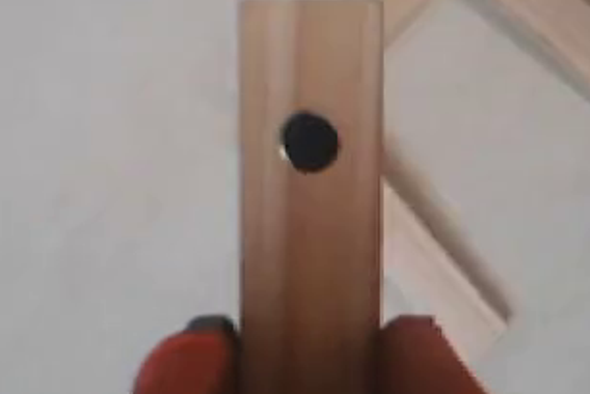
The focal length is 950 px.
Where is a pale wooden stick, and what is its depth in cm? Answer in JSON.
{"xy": [313, 55], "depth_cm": 10.5}
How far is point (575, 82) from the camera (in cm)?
28.3
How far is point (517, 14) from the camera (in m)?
0.281
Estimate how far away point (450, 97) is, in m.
0.286
